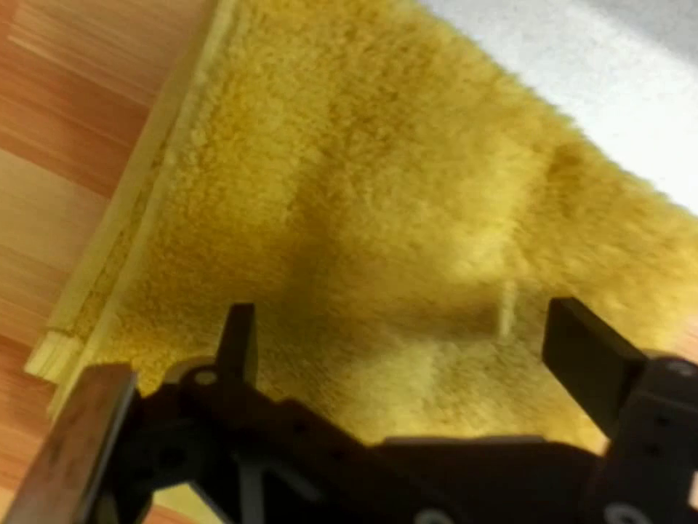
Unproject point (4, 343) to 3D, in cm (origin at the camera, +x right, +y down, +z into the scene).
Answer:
(-11.6, 2.7, 17.3)

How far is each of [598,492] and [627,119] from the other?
0.128 meters

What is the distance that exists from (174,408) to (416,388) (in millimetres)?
93

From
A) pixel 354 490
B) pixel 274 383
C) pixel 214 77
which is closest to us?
pixel 354 490

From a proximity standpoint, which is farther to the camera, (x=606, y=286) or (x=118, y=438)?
(x=606, y=286)

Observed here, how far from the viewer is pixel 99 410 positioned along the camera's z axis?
0.097 metres

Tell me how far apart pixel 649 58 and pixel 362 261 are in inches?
4.06

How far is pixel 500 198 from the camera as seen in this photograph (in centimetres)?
16.8

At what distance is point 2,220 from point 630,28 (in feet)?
0.650

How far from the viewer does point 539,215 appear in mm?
172

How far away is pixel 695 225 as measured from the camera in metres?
0.177

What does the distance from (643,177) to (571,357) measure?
0.212 feet

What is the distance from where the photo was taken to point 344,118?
157mm

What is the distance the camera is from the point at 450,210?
165 millimetres

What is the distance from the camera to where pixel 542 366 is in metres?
0.181

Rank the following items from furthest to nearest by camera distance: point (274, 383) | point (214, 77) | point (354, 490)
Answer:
1. point (274, 383)
2. point (214, 77)
3. point (354, 490)

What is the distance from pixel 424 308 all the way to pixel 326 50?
8.4 centimetres

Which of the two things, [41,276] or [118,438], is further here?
[41,276]

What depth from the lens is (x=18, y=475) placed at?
18.9 centimetres

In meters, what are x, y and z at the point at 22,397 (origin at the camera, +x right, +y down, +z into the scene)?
(-0.114, 0.047, 0.179)

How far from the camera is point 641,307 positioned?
0.182 meters

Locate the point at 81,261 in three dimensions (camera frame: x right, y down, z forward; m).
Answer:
(-0.083, 0.000, 0.161)

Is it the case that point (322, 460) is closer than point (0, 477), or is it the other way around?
point (322, 460)
